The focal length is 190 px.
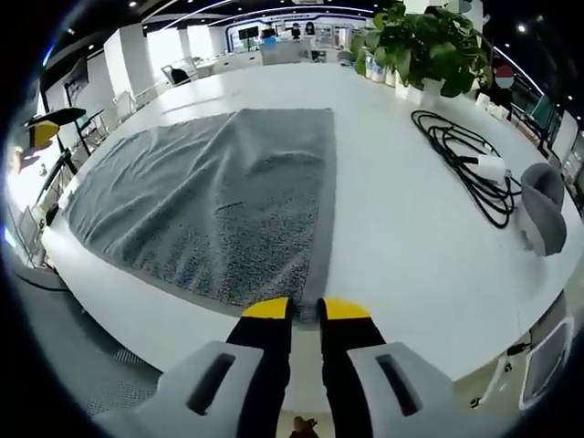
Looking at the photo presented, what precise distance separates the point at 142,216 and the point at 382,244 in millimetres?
259

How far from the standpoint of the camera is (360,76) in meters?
0.565

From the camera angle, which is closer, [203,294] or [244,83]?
[203,294]

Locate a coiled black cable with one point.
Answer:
[464,163]

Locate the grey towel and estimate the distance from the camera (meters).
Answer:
[214,205], 0.178 meters

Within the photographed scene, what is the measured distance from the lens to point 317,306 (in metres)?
0.120

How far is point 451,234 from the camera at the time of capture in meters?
0.148

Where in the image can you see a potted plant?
[429,46]

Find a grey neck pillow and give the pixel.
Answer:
(545, 207)

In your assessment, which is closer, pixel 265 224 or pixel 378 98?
pixel 265 224

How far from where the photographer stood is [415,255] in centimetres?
13.9

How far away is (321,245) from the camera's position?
5.90 inches

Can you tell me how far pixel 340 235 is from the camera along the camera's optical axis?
155 millimetres

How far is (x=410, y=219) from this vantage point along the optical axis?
0.162m

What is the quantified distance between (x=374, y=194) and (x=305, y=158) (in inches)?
3.59

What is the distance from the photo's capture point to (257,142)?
24.7 cm

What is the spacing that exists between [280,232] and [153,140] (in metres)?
0.380

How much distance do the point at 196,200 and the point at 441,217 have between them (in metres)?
0.257

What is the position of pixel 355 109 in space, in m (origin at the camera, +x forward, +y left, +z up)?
(0.326, -0.105, 0.201)

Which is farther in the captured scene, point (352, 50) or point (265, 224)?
point (352, 50)

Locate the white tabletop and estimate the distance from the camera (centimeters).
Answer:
[411, 247], 14.4 centimeters

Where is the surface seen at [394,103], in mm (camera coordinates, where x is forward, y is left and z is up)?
(365, -221, 259)
